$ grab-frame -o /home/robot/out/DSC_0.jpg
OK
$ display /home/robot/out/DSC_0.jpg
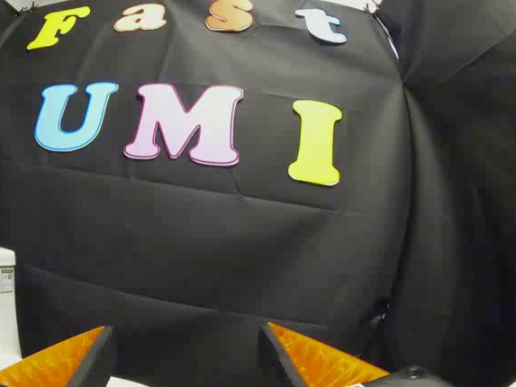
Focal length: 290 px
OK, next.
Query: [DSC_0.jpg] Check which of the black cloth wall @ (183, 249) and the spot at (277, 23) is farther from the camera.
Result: The spot at (277, 23).
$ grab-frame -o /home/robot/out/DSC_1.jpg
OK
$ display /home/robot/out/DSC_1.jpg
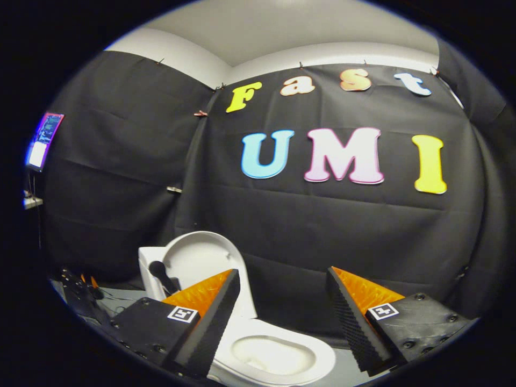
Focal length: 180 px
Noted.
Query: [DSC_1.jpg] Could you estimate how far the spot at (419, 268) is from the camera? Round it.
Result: About 41 centimetres.
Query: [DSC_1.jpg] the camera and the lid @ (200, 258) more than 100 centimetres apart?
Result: No.
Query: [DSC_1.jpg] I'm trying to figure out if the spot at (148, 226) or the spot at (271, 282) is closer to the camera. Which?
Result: The spot at (271, 282).
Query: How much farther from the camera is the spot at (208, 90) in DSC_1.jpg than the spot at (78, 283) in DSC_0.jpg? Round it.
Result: 72 centimetres.
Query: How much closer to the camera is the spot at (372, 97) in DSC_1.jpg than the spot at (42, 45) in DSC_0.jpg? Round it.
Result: 30 centimetres.
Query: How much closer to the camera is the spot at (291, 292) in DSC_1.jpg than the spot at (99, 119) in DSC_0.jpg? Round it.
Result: 17 centimetres.
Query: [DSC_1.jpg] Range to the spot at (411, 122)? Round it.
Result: About 54 centimetres.
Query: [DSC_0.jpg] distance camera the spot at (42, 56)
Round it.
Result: About 95 centimetres.
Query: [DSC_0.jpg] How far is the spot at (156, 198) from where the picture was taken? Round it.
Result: About 81 centimetres.
